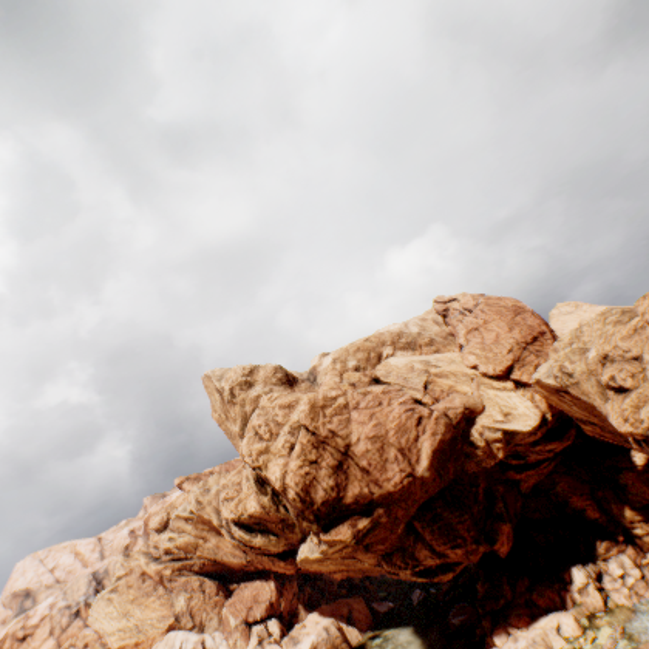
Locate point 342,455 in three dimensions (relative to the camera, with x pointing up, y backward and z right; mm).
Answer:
(-13436, -52659, 1495)

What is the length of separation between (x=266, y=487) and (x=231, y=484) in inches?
886

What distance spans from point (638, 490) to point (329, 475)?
37702 millimetres

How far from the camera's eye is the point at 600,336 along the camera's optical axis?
47036 millimetres

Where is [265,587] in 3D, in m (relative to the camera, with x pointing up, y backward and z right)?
(-42.49, -82.20, -10.13)

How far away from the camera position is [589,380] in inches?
1803

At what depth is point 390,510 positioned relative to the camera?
5297 cm

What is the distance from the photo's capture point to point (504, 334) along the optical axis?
210 feet

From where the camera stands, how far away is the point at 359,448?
2068 inches

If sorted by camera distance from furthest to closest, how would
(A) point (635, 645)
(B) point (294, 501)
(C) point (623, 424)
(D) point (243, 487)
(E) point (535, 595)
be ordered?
(D) point (243, 487)
(E) point (535, 595)
(A) point (635, 645)
(B) point (294, 501)
(C) point (623, 424)

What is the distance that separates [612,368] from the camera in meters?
40.2

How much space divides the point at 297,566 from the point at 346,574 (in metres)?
10.4

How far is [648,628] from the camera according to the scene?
5671 cm

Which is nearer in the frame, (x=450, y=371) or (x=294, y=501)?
(x=294, y=501)

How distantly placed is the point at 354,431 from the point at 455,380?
15575 millimetres

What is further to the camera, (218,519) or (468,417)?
(218,519)

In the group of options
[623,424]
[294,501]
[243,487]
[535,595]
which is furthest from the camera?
[243,487]

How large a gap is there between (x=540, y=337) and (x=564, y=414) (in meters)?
9.23

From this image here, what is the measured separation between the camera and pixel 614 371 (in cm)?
3970

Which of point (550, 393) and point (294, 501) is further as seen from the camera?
point (550, 393)

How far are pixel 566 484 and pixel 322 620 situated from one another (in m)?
40.2

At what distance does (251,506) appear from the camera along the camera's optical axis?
71668 millimetres

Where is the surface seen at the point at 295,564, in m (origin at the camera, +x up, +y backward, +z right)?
(-37.70, -80.39, -5.03)
